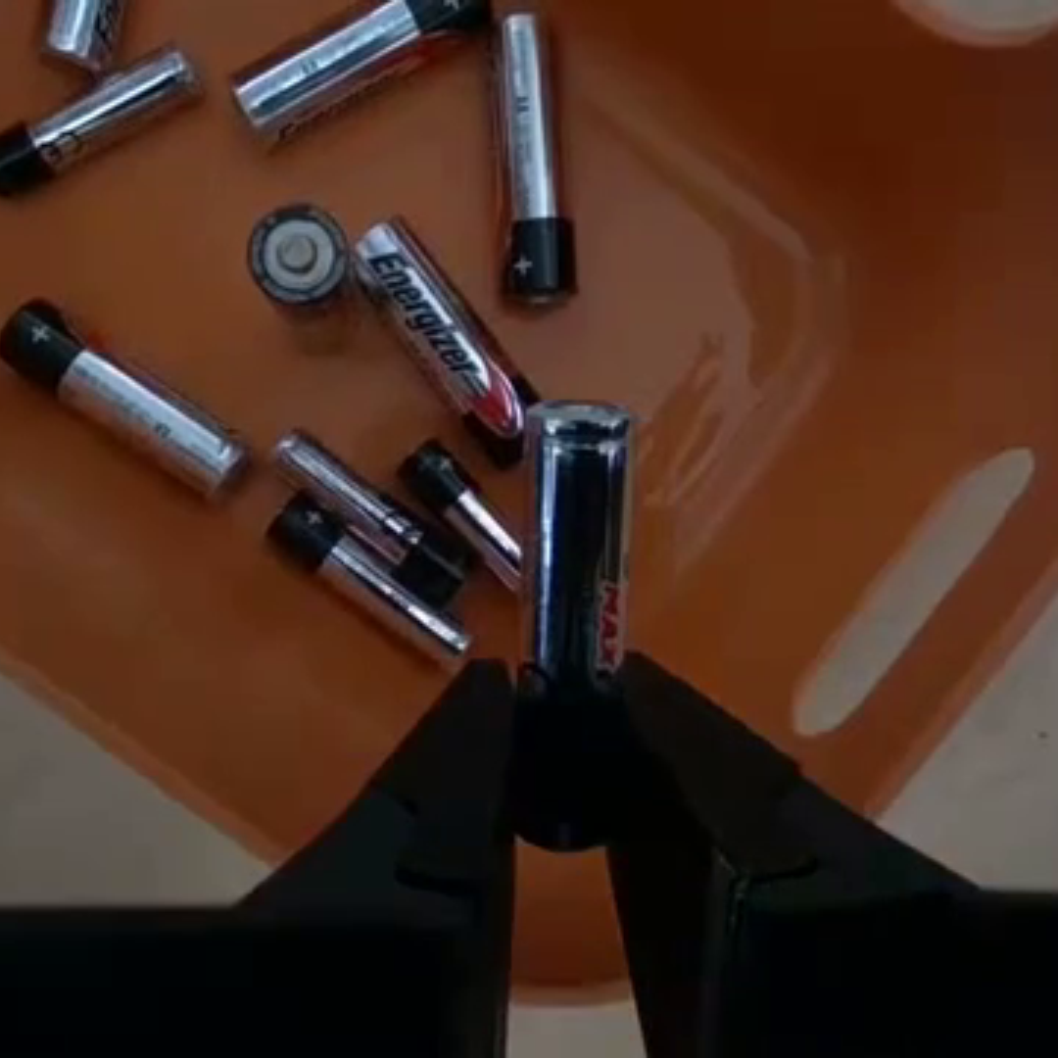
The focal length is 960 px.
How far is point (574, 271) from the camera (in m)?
0.17
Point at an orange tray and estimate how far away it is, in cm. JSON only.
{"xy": [927, 221], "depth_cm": 15.7}
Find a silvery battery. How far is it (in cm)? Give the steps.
Location: (424, 310)
Edges: (417, 365), (478, 318)
Apparent size = √((478 − 417)² + (365 − 318)²) = 77 px
True size ≈ 1.4 cm
Depth = focal length × true size / apparent size = 960 × 1.4 / 77 = 17.5 cm
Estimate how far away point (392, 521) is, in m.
0.18
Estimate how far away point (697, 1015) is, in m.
0.07
